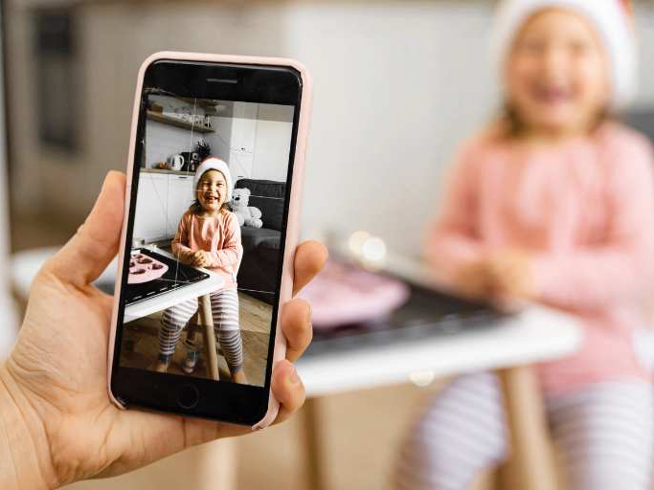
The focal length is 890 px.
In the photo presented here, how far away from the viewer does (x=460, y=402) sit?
0.98 meters

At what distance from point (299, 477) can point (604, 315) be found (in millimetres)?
586

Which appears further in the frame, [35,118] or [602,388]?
[35,118]

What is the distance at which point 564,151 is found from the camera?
1163 mm

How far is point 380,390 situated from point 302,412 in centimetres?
52

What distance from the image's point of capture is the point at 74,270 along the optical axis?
17.6 inches

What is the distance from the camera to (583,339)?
1.01 metres

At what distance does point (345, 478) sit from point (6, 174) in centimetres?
100

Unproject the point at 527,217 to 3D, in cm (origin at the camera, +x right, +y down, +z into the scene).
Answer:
(26, -4, 116)

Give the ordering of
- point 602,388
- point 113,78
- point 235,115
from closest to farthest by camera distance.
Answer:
point 235,115 → point 602,388 → point 113,78

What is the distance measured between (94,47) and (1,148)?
3.25 ft

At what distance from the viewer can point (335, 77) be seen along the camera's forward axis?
2165 mm

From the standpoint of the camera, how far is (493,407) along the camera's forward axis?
38.4 inches

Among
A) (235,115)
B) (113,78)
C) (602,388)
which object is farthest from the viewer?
(113,78)

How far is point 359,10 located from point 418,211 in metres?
0.57

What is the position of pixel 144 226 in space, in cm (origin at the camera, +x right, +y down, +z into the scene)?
(-8, -1, 41)

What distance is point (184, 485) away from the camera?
38.6 inches

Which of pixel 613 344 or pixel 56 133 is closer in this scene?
pixel 613 344

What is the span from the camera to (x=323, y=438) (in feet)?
4.15

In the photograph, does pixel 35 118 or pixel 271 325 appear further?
pixel 35 118

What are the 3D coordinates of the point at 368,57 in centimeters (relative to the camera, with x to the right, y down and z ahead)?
(10, -47, 221)

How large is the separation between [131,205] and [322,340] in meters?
0.33

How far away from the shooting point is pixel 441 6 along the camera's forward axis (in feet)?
7.69
